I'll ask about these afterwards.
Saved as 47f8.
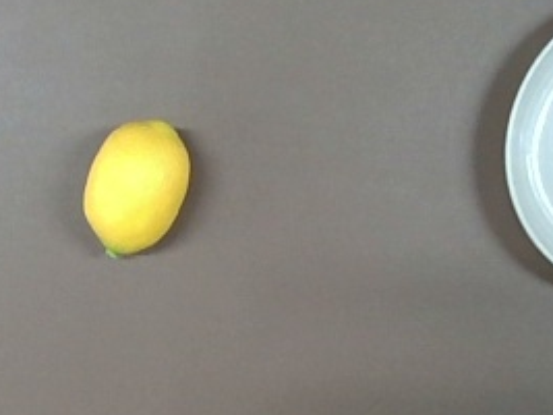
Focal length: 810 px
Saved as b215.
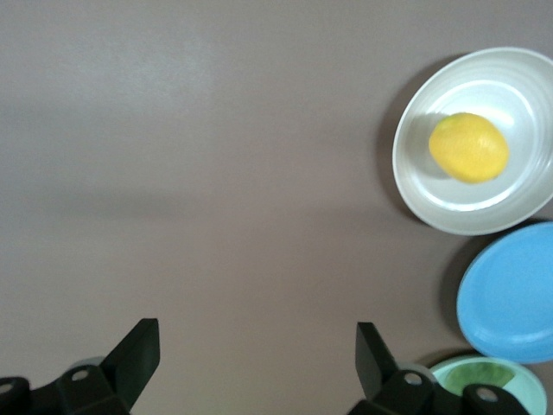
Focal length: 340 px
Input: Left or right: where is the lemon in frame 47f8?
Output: left
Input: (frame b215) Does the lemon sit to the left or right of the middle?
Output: right
